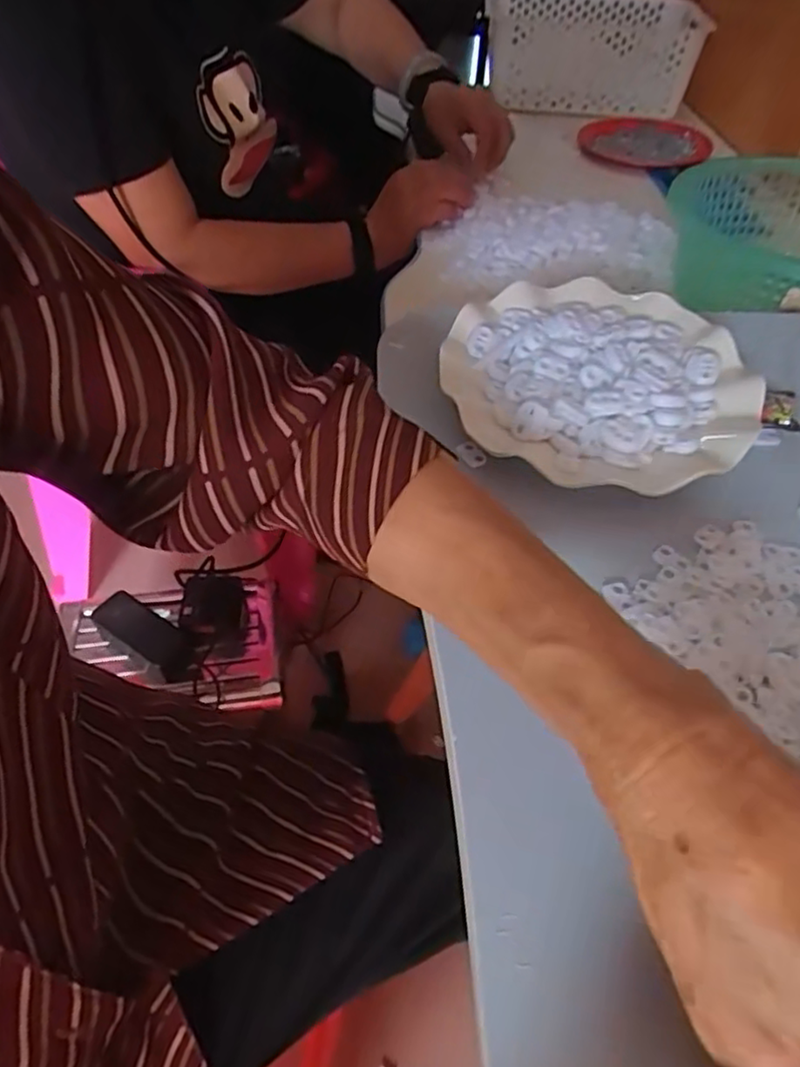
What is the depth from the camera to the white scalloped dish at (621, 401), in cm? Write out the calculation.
Edges: (439, 367), (764, 403)
Physical span across the line of sight ≈ 19.3 cm
Span in pixels = √((764 - 439)² + (403 - 367)²) = 327 px
Focal length ≈ 670 px
Distance from the camera = focal length × physical span / span in pixels = 670 × 19.3 / 327 = 39.5 cm
